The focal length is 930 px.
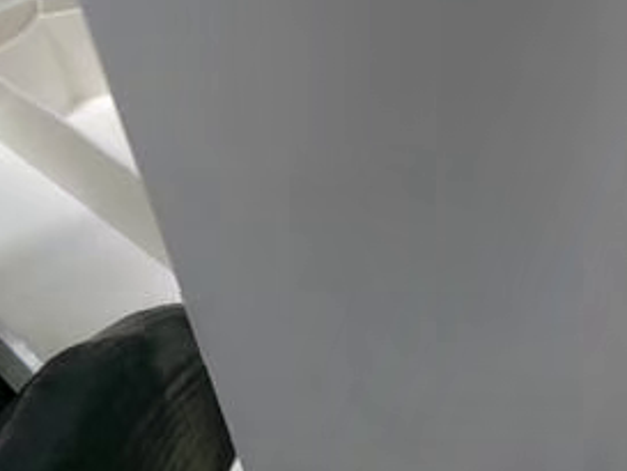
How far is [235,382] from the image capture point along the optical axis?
0.071m

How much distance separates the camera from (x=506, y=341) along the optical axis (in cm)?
6.0

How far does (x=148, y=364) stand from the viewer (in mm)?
82

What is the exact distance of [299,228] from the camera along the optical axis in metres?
0.061

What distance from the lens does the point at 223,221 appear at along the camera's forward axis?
0.063 m

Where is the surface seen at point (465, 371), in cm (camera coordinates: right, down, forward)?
(1.0, 0.9, 6.2)

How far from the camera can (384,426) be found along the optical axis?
0.067 metres

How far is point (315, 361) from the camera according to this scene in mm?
66

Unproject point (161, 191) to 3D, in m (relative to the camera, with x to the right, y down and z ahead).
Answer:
(-0.010, -0.003, 0.065)

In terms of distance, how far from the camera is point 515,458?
6.6cm

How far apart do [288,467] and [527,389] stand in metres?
0.022

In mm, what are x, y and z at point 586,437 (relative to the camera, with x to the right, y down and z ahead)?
(20, 15, 65)

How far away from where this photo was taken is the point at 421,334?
0.201 feet
